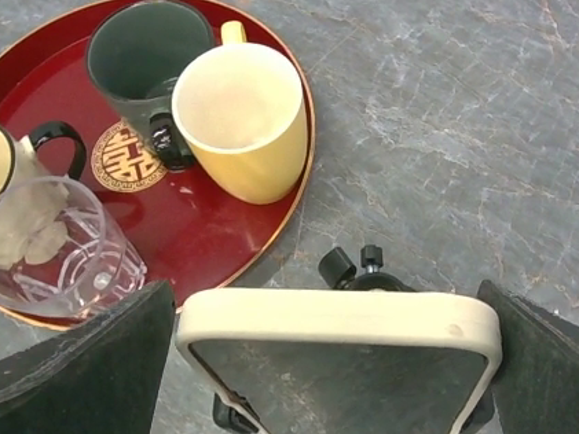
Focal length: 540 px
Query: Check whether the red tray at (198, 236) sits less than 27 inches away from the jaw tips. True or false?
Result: True.
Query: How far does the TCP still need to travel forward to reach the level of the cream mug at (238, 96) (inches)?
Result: Approx. 7.7 inches.
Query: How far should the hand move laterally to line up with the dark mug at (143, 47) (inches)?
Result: Left 5.4 inches.
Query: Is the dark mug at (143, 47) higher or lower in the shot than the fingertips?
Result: Higher.
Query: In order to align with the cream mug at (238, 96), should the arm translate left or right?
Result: Left.
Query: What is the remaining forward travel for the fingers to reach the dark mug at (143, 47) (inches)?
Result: Approx. 11.1 inches.
